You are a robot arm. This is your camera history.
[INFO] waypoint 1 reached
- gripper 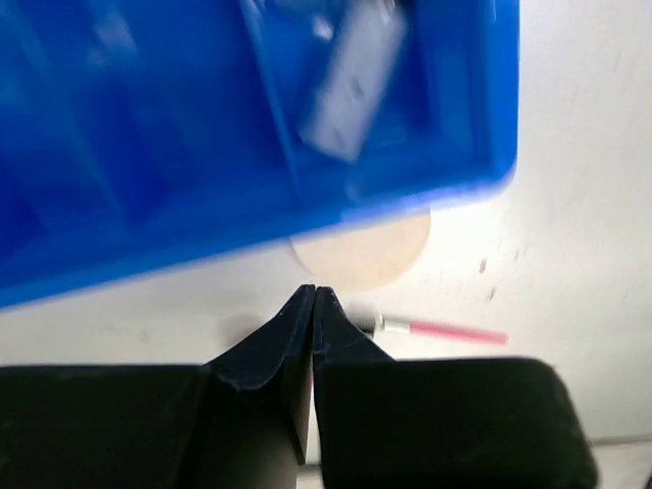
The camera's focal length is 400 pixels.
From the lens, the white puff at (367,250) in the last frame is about 272mm away.
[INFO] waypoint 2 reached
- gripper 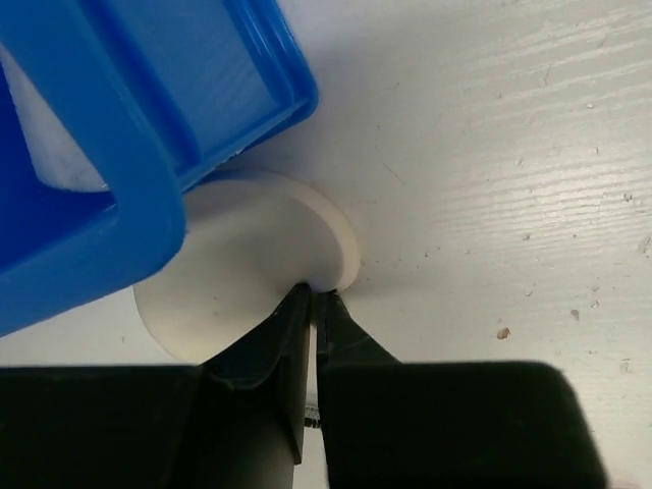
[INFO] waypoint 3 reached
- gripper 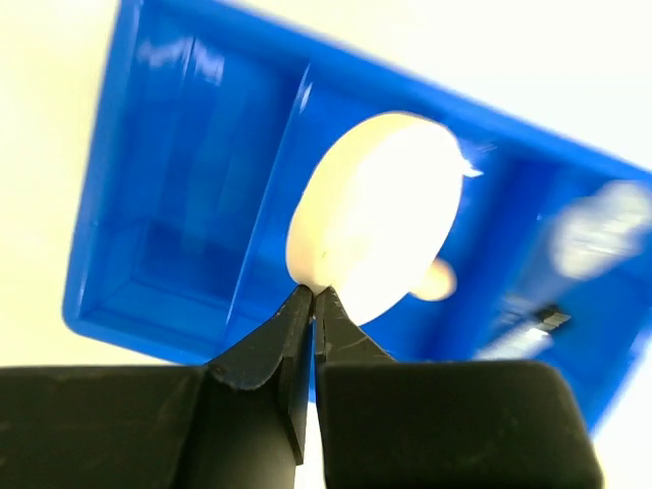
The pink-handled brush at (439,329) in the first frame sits 309mm from the camera.
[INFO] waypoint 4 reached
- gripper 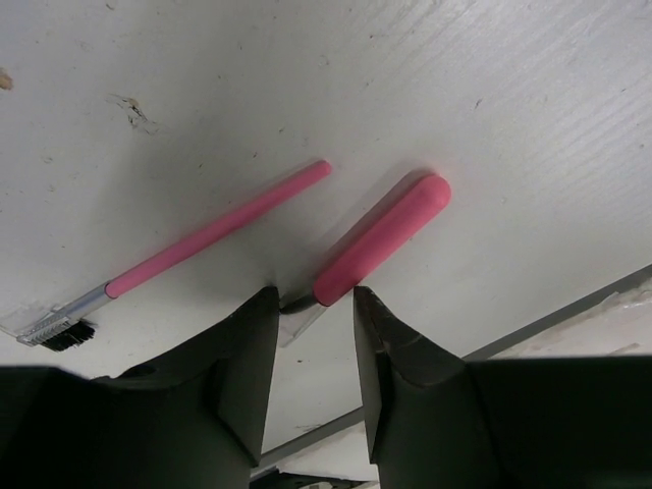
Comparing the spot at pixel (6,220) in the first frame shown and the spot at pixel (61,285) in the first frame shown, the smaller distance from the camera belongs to the spot at pixel (61,285) in the first frame shown.
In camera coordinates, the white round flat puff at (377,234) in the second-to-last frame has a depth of 147mm.
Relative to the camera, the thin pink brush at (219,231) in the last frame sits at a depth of 122mm.
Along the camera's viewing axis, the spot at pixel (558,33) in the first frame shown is 216mm out.
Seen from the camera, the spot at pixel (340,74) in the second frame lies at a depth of 114mm.
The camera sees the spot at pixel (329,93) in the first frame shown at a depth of 192mm.
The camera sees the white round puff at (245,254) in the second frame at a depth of 140mm.
